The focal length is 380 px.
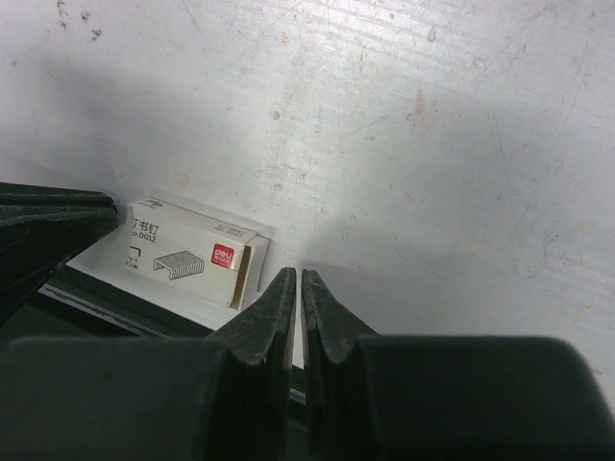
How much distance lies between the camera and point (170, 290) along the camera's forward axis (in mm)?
183

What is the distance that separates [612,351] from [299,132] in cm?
14.4

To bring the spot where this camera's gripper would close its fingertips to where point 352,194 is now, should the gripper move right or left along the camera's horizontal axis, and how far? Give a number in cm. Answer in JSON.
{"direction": "right", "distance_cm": 2.1}

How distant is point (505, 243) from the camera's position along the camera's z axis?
0.137 m

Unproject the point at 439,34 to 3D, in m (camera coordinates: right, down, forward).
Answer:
(0.044, -0.064, 0.122)

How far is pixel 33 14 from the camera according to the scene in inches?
6.11

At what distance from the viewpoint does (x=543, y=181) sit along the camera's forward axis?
12.8cm

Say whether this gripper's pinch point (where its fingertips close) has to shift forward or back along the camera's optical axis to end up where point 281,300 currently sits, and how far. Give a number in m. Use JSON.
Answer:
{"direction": "back", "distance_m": 0.043}

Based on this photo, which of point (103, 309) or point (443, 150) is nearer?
point (443, 150)

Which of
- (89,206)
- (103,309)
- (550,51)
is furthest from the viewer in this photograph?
(103,309)

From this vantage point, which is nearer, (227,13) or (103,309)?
(227,13)

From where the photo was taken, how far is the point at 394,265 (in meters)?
0.151

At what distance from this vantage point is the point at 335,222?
0.151 meters

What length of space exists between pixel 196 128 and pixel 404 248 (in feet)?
0.315

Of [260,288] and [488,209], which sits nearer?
[488,209]

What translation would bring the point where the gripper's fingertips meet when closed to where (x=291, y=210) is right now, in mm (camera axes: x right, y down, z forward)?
(-3, -26, 5)

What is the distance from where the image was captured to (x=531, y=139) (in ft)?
0.410

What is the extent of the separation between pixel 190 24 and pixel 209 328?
0.438ft

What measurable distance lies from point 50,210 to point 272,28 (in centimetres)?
10.8

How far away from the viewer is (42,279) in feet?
0.506

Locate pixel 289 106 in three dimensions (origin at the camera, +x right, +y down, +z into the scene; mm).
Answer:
(-6, -46, 141)

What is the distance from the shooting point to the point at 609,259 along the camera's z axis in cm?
13.0

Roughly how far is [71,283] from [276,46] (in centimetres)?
16.2

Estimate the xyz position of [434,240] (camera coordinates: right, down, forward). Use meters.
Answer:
(0.049, 0.004, 0.144)

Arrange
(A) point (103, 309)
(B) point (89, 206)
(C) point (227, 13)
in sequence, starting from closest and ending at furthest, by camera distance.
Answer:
(C) point (227, 13)
(B) point (89, 206)
(A) point (103, 309)

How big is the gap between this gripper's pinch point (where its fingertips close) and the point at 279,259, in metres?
0.017

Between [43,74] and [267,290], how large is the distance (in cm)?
14.1
